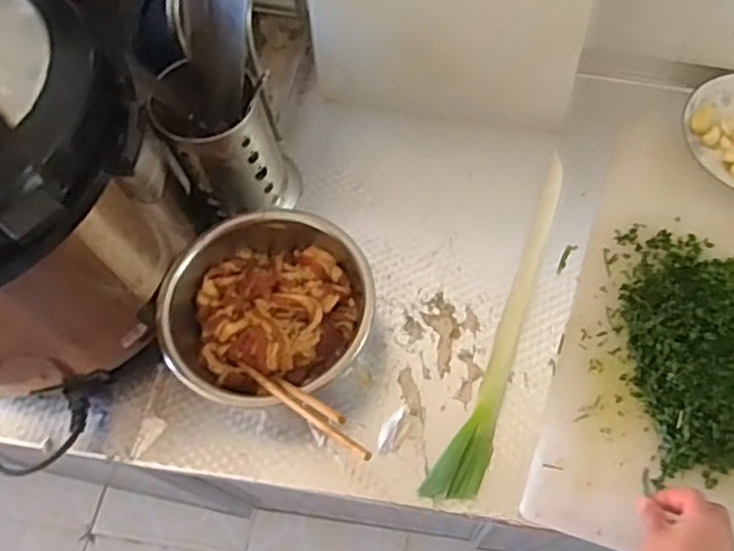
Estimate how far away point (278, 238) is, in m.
0.622
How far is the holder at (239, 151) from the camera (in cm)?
70.5
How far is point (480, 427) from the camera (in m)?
0.704
